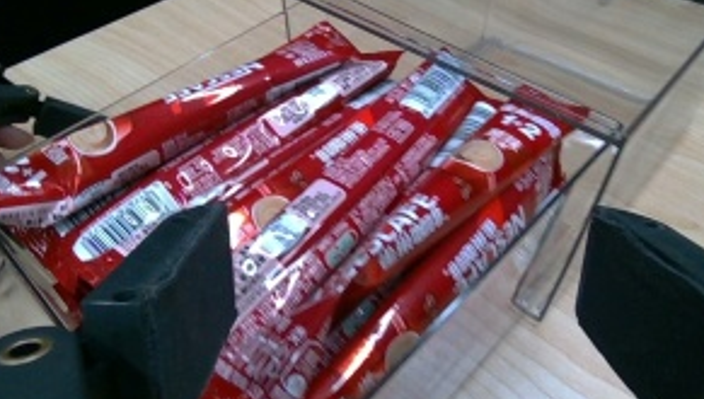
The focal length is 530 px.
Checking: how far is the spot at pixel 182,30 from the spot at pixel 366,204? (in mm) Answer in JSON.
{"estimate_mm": 334}
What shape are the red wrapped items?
They are long and narrow, like sticks or tubes.
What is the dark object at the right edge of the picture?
A gripper finger
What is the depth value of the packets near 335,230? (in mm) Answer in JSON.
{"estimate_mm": 148}
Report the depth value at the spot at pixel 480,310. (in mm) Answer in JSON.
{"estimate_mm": 159}
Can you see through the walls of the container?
Yes, the container's walls are see-through.
